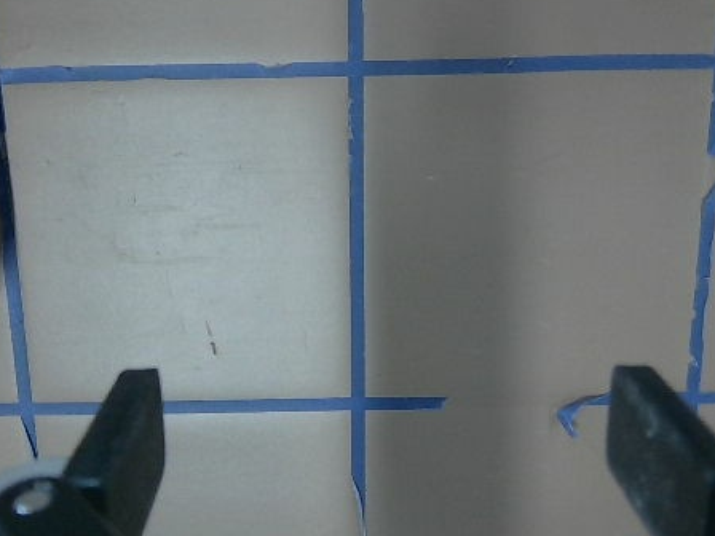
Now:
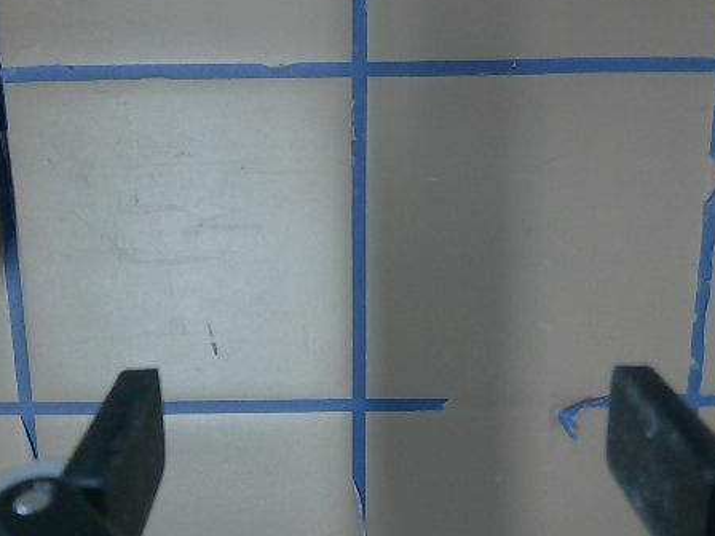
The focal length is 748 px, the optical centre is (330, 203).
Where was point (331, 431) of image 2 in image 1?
[329, 430]
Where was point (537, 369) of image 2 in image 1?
[535, 367]
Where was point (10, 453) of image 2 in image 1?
[10, 454]
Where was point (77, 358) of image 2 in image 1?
[76, 358]
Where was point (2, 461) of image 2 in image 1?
[2, 462]
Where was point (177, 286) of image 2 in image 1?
[176, 286]
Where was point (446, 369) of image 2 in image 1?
[444, 367]
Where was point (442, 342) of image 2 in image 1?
[441, 340]
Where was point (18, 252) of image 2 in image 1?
[17, 253]
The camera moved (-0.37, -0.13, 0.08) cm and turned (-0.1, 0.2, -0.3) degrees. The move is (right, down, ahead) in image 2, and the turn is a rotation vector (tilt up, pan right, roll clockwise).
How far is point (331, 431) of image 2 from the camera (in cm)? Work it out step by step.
Same point in image 1: (329, 430)
Lens distortion: small
Without the rotation = (329, 430) rotated by (0.1, -0.2, 0.3) degrees = (325, 429)
Shift in x = 325 - 331 = -6 px, too small to triangulate
Depth ≈ 54.2 cm
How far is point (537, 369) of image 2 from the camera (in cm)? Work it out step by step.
Same point in image 1: (535, 367)
Lens distortion: small
Without the rotation = (535, 367) rotated by (0.1, -0.2, 0.3) degrees = (531, 367)
Shift in x = 531 - 537 = -6 px, too small to triangulate
Depth ≈ 53.2 cm
